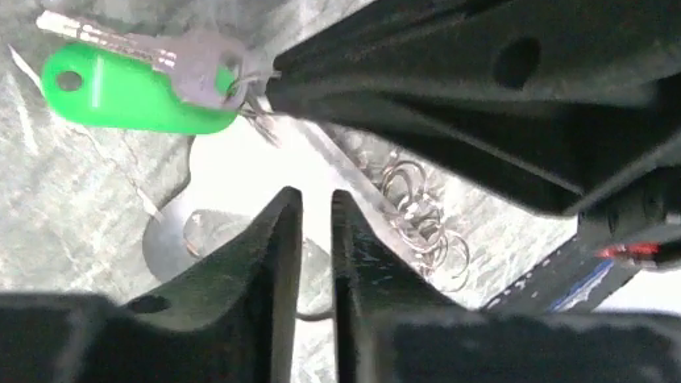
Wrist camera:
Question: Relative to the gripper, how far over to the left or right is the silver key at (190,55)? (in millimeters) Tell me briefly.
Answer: 33 millimetres to the left.

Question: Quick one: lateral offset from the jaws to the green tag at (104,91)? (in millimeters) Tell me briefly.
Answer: 48 millimetres to the left or so.

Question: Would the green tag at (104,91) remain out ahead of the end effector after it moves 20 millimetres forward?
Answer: No.

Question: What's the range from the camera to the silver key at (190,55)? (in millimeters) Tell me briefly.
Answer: Around 147 millimetres.

